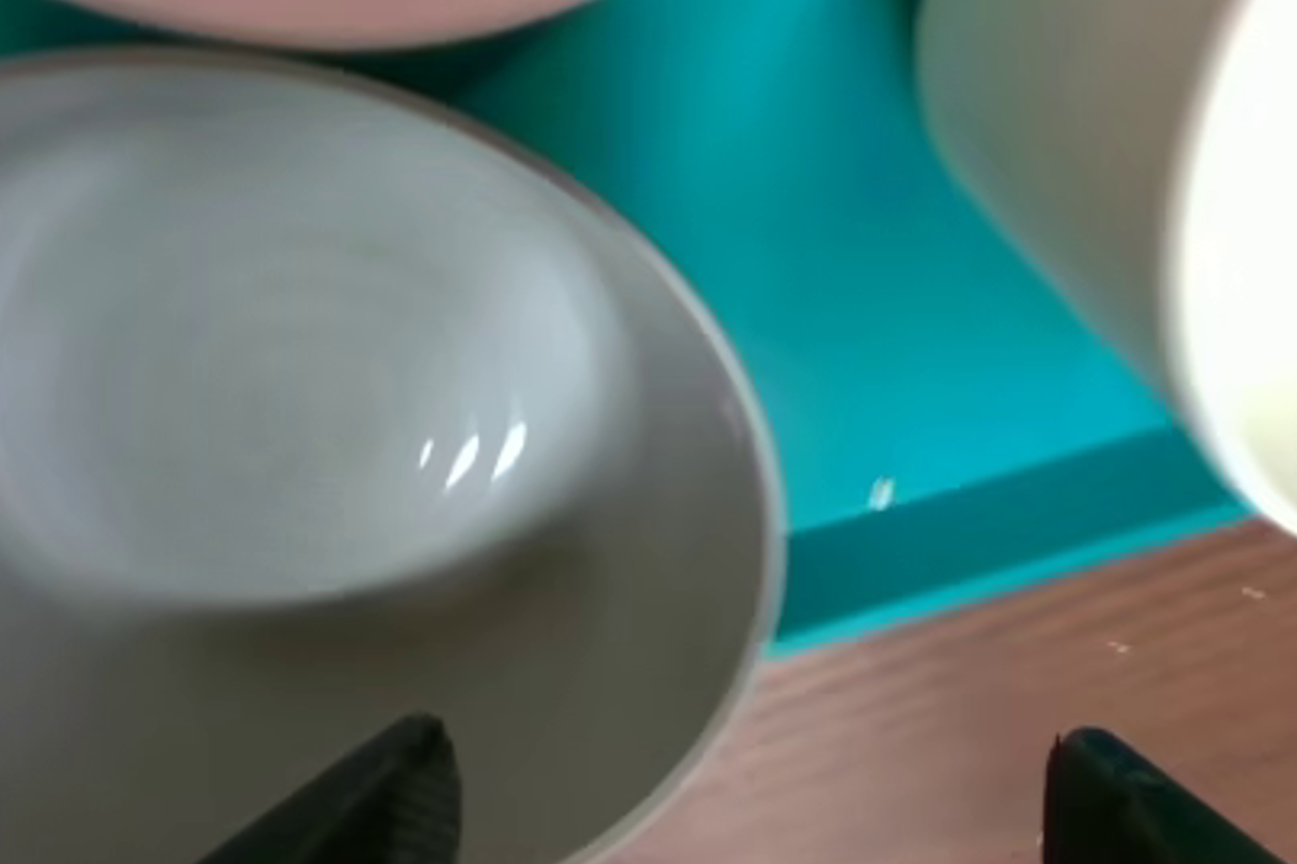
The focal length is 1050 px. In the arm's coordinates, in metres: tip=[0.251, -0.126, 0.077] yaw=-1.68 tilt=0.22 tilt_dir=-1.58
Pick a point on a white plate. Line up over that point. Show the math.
White plate: at (1, 746)
Where the gripper would land: (665, 480)
Offset right in the picture ~ -0.090 m
Offset up in the picture ~ -0.030 m
Picture right, in the arm's axes = (cos(yaw), sin(yaw)) = (cos(-1.68), sin(-1.68)) = (-0.109, -0.994)
Picture up, in the arm's axes = (-sin(yaw), cos(yaw)) = (0.994, -0.109)
Move = offset right * picture right + offset up * picture up = -0.090 * (-0.109, -0.994) + (-0.030) * (0.994, -0.109) = (-0.020, 0.093) m
New position = tip + move = (0.251, -0.126) + (-0.020, 0.093) = (0.231, -0.033) m
Distance to move = sqrt((-0.020)**2 + 0.093**2) = 0.095 m
Already lined up (within 0.02 m)? 0.095 >= 0.02, so no
